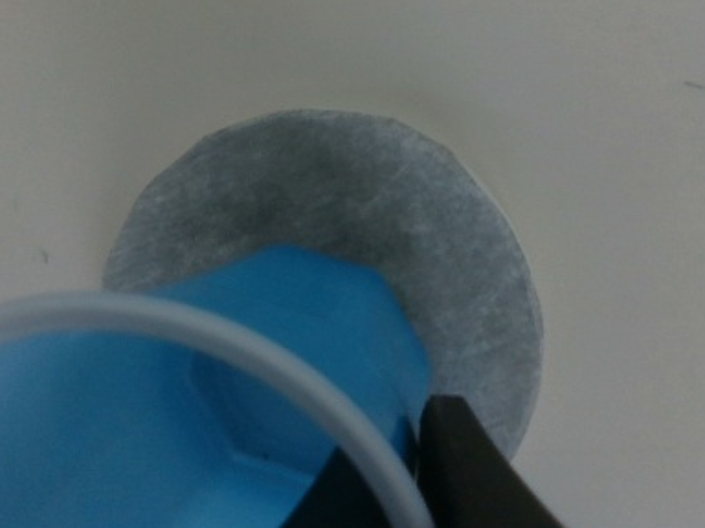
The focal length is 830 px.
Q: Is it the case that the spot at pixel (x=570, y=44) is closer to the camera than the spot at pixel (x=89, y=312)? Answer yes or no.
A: yes
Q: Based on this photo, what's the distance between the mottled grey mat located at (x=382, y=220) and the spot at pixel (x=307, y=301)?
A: I get 0.9 inches.
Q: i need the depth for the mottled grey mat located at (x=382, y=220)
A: 6.3 inches, roughly.
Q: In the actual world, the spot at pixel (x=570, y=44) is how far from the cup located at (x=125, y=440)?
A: It comes to 4.5 inches.
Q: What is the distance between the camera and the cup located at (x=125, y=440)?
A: The depth is 6.6 inches.
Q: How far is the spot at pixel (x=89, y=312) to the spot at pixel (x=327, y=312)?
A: That's roughly 2.0 inches.
